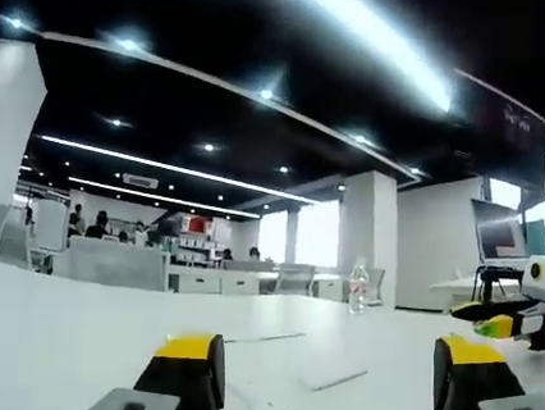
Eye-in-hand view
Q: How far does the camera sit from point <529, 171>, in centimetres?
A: Approx. 71.2 cm.
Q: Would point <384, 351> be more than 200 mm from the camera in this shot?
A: Yes.
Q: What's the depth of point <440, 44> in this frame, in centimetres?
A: Approx. 171.9 cm.
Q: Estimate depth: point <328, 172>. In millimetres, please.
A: Approx. 4929 mm.
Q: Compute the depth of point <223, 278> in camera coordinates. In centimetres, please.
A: Approx. 245.3 cm.
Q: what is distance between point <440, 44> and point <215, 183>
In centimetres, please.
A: Approx. 516.3 cm.
